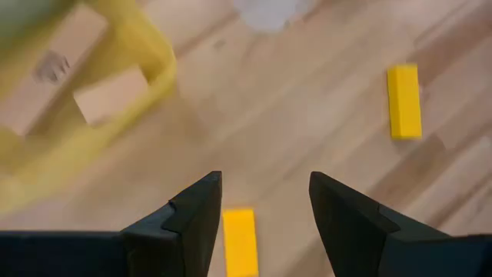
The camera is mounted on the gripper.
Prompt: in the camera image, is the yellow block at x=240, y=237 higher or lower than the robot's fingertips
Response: lower

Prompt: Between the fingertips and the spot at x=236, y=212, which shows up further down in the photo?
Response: the spot at x=236, y=212

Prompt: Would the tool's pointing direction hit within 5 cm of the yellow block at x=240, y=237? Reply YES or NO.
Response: NO

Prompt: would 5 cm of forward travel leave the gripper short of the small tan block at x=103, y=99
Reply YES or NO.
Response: YES

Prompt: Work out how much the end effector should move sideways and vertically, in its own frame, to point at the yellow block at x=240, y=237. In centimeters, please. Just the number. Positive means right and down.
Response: (-1.7, 10.9)

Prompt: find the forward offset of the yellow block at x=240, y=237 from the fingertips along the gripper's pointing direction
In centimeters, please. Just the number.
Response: 9.1

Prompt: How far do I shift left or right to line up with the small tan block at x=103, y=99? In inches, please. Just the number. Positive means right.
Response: -5.3

